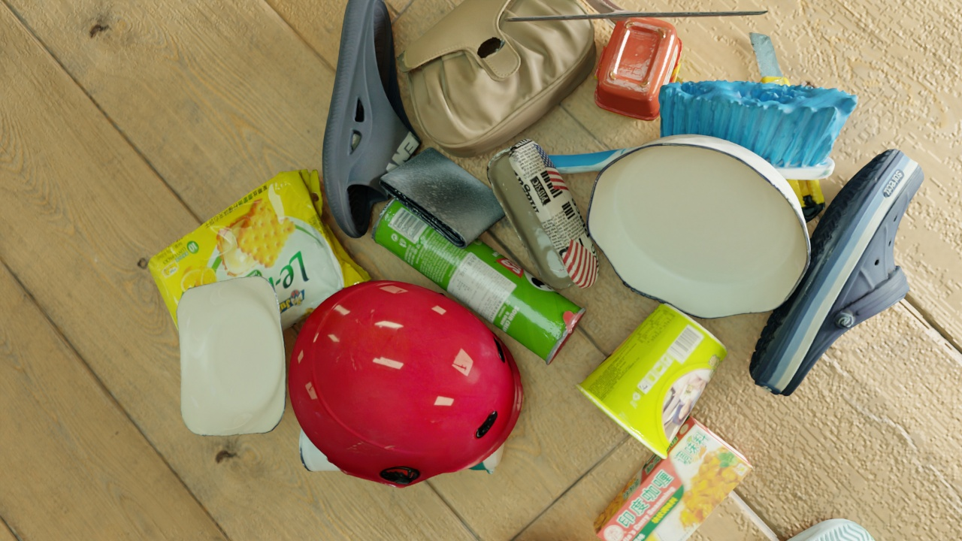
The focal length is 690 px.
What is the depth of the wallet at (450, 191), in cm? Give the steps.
Edge pixels: (403, 162), (488, 229)
Actual size parallel to the image plane ~ 11.5 cm
Size in the image = sqrt((488 - 403)**2 + (229 - 162)**2) = 108 px
Distance from the camera = focal length * actual size / size in the image = 690 * 11.5 / 108 = 73.5 cm
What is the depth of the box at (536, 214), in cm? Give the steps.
Edge pixels: (509, 147), (586, 288)
Actual size parallel to the image plane ~ 16.4 cm
Size in the image = sqrt((586 - 509)**2 + (288 - 147)**2) = 161 px
Distance from the camera = focal length * actual size / size in the image = 690 * 16.4 / 161 = 70.3 cm
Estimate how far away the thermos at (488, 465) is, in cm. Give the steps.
Edge pixels: (299, 450), (498, 465)
Actual size parallel to the image plane ~ 22.0 cm
Size in the image = sqrt((498 - 299)**2 + (465 - 450)**2) = 200 px
Distance from the camera = focal length * actual size / size in the image = 690 * 22.0 / 200 = 75.9 cm
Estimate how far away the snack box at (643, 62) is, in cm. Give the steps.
Edge pixels: (652, 18), (622, 115)
Actual size parallel to the image plane ~ 10.2 cm
Size in the image = sqrt((652 - 622)**2 + (115 - 18)**2) = 102 px
Distance from the camera = focal length * actual size / size in the image = 690 * 10.2 / 102 = 69.0 cm
